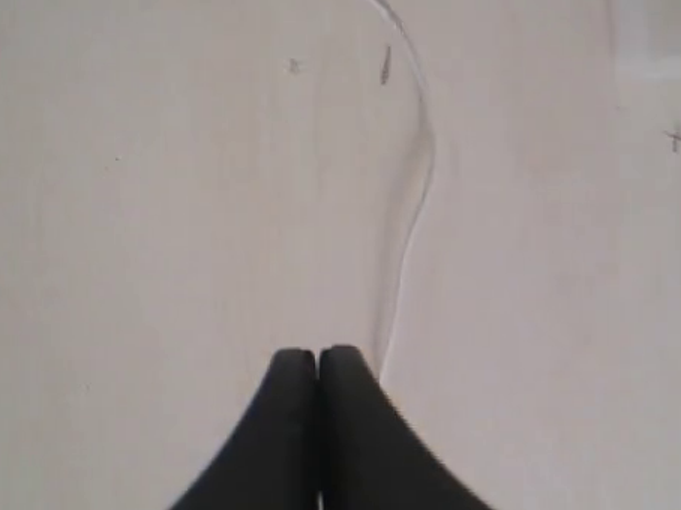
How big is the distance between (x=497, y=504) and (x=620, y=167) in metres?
0.138

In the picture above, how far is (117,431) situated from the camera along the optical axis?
0.284 meters

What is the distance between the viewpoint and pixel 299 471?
8.3 cm

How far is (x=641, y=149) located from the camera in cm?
26.9

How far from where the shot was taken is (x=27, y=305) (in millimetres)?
270

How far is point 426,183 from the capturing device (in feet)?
0.877

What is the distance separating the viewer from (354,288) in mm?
276

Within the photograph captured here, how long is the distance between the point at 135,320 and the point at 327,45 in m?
0.122

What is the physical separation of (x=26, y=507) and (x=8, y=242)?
104 millimetres

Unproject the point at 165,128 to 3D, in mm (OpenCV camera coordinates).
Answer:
(-62, -45, 258)

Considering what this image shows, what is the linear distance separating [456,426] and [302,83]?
143 mm

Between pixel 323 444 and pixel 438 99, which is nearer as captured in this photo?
pixel 323 444

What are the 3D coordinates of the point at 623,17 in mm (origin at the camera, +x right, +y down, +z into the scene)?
(98, -83, 258)

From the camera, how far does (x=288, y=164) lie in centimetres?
26.3

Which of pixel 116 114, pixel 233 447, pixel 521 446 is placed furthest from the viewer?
pixel 521 446

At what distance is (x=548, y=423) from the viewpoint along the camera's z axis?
29.4 centimetres

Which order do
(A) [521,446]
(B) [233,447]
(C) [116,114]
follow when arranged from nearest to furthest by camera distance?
(B) [233,447]
(C) [116,114]
(A) [521,446]

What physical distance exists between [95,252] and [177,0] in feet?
0.312

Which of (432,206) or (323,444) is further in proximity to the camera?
(432,206)

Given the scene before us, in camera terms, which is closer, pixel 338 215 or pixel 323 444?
pixel 323 444

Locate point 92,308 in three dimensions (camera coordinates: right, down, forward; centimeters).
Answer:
(-9.2, 2.0, 27.2)

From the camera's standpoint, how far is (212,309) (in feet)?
0.901

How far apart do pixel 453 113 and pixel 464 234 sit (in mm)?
44
